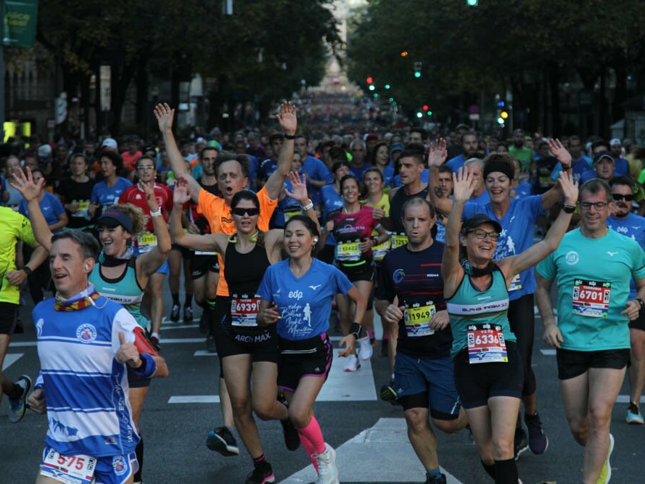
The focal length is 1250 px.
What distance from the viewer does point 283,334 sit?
7.65 m

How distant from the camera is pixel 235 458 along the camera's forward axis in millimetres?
8625

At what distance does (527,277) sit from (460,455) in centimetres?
133

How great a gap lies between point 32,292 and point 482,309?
29.2 feet

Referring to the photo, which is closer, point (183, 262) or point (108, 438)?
point (108, 438)

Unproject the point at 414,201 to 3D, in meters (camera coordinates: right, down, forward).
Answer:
(0.57, -0.25, 7.75)

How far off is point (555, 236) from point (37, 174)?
299 inches

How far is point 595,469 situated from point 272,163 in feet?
38.9

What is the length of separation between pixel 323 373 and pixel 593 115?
46.5m

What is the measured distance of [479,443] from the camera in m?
6.87

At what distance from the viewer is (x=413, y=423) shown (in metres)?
7.34

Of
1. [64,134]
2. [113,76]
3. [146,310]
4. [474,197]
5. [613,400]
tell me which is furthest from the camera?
[113,76]

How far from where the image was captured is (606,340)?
7246 millimetres

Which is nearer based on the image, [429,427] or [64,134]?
[429,427]

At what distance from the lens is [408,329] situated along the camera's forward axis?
7580 millimetres

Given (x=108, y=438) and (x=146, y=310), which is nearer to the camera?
(x=108, y=438)

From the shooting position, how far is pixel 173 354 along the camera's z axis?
12.8 m

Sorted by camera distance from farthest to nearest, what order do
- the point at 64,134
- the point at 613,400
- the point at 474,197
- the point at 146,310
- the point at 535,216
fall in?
the point at 64,134, the point at 146,310, the point at 474,197, the point at 535,216, the point at 613,400

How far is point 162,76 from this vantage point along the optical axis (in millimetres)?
52651

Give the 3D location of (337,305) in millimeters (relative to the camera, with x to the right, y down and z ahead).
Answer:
(155, 681, 13319)

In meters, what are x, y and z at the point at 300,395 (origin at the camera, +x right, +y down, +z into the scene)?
(-0.14, 0.92, 7.51)

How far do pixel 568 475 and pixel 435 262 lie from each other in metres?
1.65

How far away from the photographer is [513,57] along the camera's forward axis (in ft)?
155
